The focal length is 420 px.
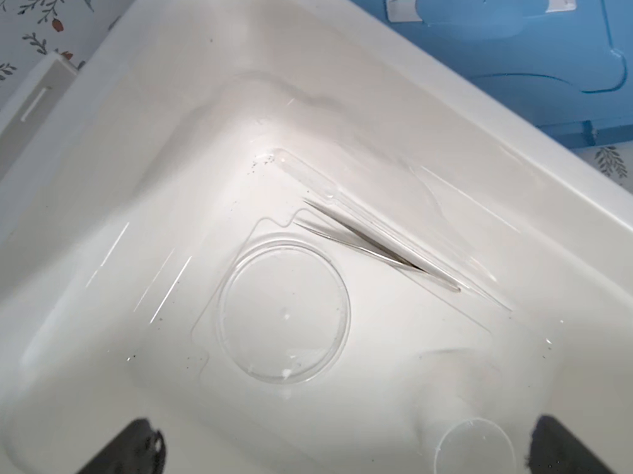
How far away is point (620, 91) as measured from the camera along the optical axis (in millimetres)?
334

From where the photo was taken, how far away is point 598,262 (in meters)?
0.185

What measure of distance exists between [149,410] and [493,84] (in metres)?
0.342

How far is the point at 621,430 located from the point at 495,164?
7.80 inches

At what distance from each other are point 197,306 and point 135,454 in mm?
226

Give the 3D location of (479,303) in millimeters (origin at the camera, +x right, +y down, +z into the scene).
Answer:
(126, 46, 323)

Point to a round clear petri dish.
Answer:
(284, 313)

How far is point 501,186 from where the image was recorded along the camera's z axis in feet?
0.582

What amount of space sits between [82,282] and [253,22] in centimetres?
13.2

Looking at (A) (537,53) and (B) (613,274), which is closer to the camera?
(B) (613,274)

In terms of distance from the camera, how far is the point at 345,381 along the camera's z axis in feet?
1.031

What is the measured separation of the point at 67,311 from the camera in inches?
7.93

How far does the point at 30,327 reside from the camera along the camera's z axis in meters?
0.181

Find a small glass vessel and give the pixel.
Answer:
(473, 466)

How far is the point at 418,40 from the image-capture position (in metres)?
0.327

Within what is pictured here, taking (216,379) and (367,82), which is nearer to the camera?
(367,82)

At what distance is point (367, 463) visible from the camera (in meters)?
0.312

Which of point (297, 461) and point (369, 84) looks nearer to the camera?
point (369, 84)

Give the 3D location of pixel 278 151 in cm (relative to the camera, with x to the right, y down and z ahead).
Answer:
(-2.7, -6.0, 31.1)

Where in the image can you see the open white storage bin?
(193,85)
